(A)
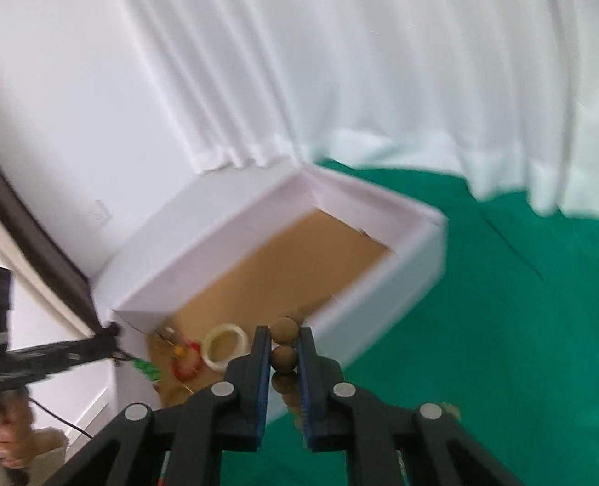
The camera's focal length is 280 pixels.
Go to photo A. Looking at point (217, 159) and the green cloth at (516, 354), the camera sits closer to the green cloth at (516, 354).
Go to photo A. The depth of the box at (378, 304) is 28.4 centimeters.
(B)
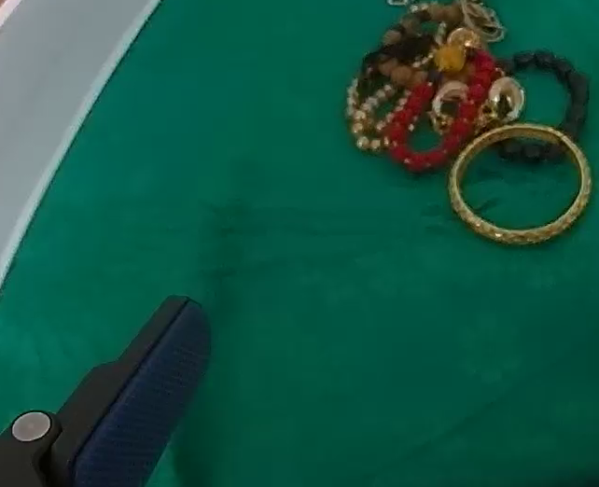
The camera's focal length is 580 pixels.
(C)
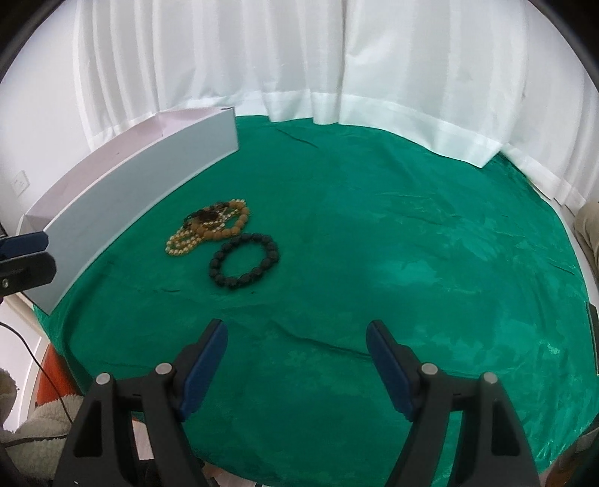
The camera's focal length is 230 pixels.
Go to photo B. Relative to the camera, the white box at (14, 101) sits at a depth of 28.8 centimeters.
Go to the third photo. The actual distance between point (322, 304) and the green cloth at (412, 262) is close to 11.4 centimeters.
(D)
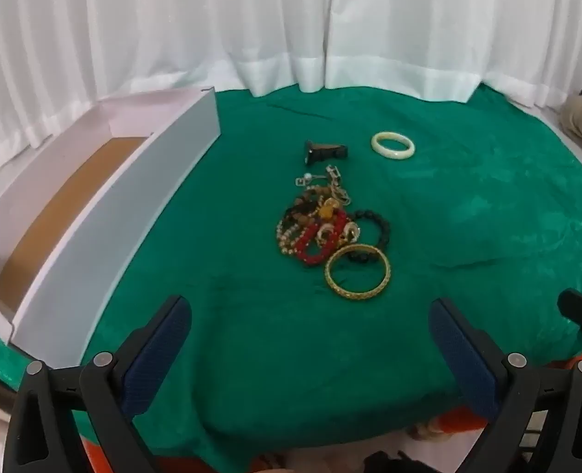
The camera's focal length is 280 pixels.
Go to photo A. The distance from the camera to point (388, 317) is 31.2 centimeters.
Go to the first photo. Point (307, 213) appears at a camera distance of 57.2 centimeters.
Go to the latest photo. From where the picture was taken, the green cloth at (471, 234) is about 30.5 centimeters away.
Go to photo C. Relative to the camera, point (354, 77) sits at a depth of 42.6 centimeters.
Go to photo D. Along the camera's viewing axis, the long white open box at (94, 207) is 24.2 centimeters out.
